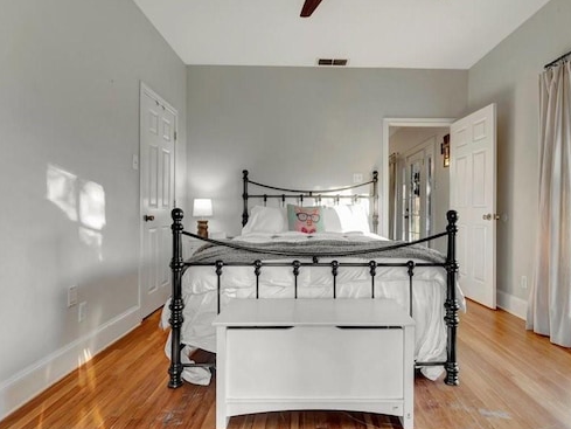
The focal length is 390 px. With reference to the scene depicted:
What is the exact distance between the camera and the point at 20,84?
6.44ft

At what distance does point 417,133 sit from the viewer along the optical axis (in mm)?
6403

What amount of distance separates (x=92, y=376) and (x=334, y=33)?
3337mm

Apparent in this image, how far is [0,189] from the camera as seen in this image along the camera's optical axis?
182 cm

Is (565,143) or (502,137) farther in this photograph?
(502,137)

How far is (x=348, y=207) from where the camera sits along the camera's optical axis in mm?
3928

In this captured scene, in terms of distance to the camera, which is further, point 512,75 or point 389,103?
point 389,103

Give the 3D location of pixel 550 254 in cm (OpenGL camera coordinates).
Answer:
(195, -29, -270)

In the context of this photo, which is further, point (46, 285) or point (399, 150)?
point (399, 150)

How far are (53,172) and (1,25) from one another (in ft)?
2.34

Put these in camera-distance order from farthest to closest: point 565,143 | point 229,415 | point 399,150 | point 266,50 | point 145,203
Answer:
point 399,150
point 266,50
point 145,203
point 565,143
point 229,415

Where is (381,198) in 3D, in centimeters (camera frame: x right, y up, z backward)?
(111, 19, -437)

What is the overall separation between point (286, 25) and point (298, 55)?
2.18 feet

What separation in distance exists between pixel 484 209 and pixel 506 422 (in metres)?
2.50

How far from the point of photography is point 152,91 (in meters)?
3.54

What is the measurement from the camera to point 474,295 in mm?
3907

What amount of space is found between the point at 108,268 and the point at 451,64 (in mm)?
4052

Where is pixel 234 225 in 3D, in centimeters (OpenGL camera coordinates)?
(-57, -12, -448)

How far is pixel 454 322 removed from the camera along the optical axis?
1.97m

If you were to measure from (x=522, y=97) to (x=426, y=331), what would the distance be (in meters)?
2.55

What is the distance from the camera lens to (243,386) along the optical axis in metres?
1.64

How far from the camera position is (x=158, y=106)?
3.70 metres

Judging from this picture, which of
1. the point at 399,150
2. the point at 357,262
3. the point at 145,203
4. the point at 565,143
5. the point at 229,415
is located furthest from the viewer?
the point at 399,150
